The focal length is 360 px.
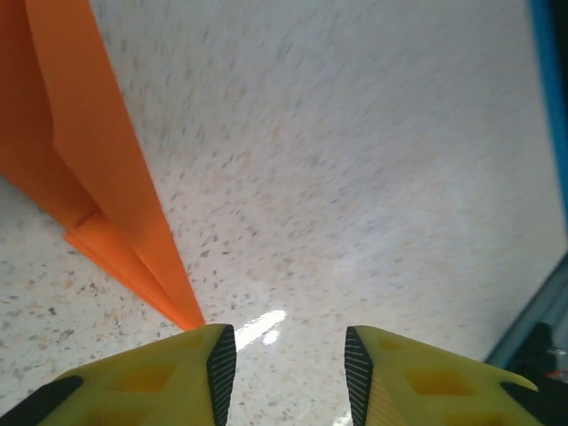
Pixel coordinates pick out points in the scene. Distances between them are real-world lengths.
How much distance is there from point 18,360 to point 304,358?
0.151m

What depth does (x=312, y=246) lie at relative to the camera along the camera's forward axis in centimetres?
23.1

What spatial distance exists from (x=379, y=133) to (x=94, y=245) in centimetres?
20.7

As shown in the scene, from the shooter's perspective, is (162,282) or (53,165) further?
(162,282)

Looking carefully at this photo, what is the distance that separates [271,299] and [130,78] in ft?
0.463

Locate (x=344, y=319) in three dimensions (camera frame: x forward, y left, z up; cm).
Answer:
(24.6, -4.3, -7.4)

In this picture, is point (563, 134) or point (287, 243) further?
point (563, 134)

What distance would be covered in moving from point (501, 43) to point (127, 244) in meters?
0.431

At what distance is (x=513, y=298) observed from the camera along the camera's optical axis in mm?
392

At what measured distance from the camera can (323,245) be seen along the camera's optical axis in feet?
0.775

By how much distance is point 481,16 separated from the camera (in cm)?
35.9

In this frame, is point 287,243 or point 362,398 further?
point 287,243

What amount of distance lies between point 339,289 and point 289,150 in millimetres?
101

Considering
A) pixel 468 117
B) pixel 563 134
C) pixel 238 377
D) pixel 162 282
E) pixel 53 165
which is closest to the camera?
pixel 53 165

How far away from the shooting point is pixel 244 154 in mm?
203

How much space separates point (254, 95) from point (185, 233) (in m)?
0.090

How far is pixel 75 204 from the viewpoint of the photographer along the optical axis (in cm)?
15.4

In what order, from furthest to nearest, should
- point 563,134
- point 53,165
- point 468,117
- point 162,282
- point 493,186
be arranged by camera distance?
point 563,134 > point 493,186 > point 468,117 > point 162,282 > point 53,165

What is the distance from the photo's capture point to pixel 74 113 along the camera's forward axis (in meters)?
0.154

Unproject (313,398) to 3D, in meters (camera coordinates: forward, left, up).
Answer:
(0.231, -0.020, -0.121)

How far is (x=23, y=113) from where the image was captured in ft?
0.473

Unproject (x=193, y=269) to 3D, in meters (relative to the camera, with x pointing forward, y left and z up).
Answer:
(0.186, 0.048, -0.030)

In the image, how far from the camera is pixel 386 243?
27.2 cm
